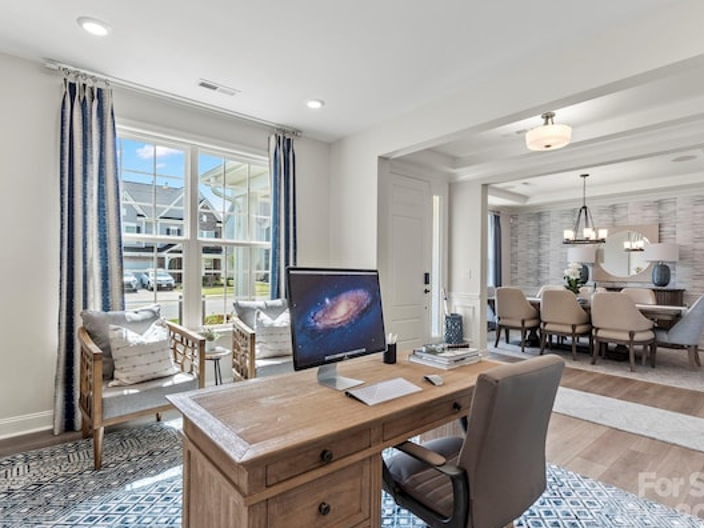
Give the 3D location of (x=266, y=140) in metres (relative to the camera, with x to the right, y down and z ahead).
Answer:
(-0.91, -1.31, 4.18)

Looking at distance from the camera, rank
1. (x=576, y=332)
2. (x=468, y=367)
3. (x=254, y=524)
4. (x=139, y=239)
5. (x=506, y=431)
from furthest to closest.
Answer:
(x=576, y=332)
(x=139, y=239)
(x=468, y=367)
(x=506, y=431)
(x=254, y=524)

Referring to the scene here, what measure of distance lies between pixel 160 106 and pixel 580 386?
16.3ft

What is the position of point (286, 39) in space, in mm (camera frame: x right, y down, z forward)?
(-437, -1489, 2613)

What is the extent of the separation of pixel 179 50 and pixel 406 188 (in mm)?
2820

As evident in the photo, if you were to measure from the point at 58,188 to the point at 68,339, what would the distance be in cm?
113

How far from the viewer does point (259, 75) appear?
3.09m

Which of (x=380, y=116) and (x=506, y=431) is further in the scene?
(x=380, y=116)

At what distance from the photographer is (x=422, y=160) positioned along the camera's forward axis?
189 inches

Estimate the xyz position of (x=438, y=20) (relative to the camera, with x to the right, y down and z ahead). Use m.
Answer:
(0.53, -1.48, 2.41)

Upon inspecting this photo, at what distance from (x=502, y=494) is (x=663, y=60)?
2504 mm

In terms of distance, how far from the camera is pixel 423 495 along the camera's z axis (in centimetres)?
139

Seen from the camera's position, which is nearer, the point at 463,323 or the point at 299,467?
the point at 299,467

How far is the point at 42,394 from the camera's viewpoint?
9.55 ft

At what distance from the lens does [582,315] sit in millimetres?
5392

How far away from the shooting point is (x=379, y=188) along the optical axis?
4135mm

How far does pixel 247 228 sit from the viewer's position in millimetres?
4116

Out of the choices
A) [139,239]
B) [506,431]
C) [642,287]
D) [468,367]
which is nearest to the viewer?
[506,431]

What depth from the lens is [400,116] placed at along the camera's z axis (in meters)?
3.83

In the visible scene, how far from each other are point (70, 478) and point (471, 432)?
7.74 ft

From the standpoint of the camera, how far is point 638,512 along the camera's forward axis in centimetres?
203

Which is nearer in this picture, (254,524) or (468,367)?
(254,524)

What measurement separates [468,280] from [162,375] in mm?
4132
